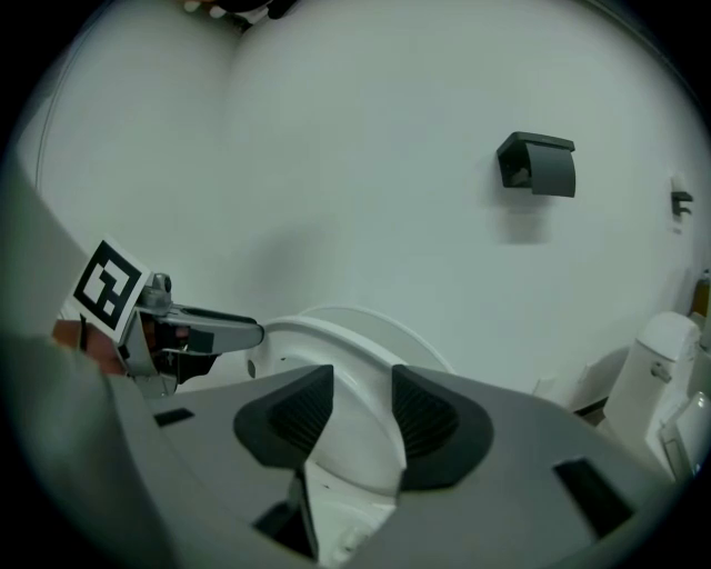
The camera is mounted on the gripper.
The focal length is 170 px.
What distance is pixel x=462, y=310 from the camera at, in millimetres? 411 mm.
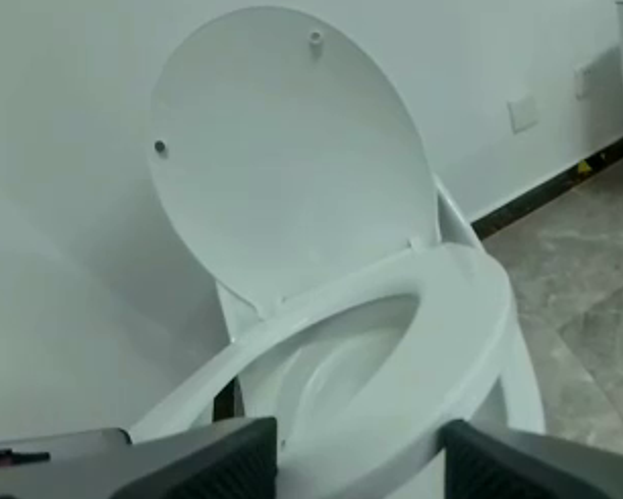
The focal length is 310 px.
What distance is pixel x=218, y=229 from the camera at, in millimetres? 457 mm.
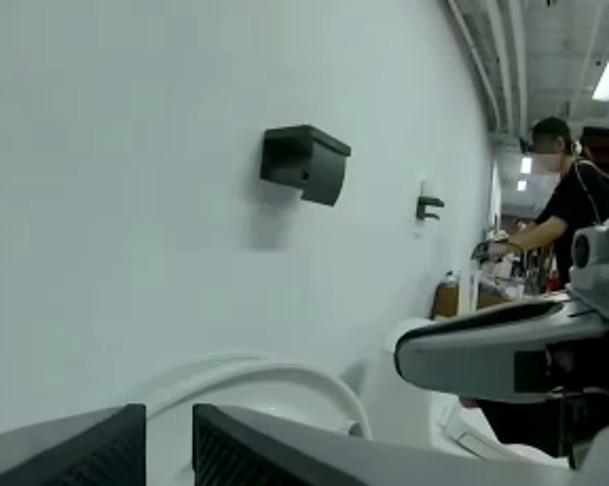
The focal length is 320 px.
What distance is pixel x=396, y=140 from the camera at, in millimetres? 1259 mm.
